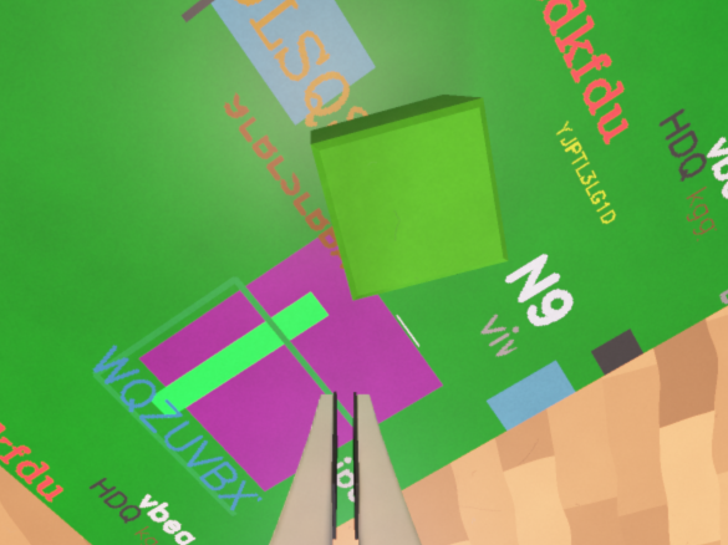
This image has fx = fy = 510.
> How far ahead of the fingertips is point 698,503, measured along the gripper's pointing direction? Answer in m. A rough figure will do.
Close to 0.03 meters.
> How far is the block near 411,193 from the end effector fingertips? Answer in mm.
I estimate 53 millimeters.
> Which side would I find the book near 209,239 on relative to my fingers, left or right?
Left!
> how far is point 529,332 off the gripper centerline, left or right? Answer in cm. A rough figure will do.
I'd say 5 centimeters to the right.
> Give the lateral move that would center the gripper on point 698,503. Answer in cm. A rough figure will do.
It comes to 12 centimeters to the right.
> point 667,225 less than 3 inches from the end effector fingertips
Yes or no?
No
